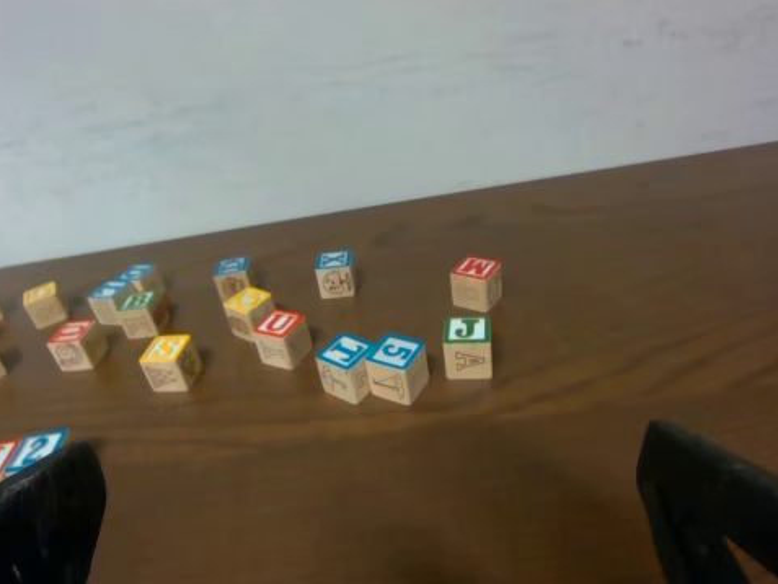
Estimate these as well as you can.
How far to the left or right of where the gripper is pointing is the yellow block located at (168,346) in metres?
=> Left 0.140m
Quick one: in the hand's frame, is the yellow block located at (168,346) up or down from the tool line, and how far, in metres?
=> Down 0.129m
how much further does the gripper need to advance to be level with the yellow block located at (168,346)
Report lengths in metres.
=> Around 0.263m
